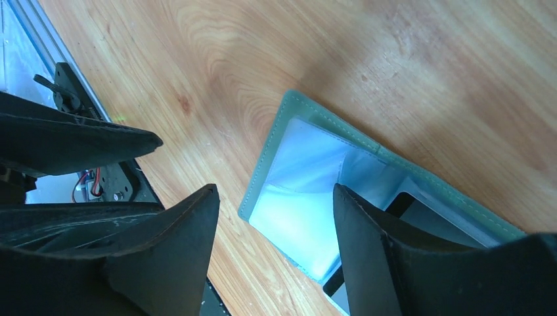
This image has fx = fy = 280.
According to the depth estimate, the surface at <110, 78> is 29.8 cm from the camera.
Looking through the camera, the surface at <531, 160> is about 11.0 cm away.
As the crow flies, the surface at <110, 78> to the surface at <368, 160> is 28.4 cm.
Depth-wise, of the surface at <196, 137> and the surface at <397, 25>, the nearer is the surface at <397, 25>.
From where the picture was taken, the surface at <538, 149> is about 10.8 cm away.
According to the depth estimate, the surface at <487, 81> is 11.2 cm from the camera.
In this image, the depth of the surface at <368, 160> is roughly 14.6 cm.
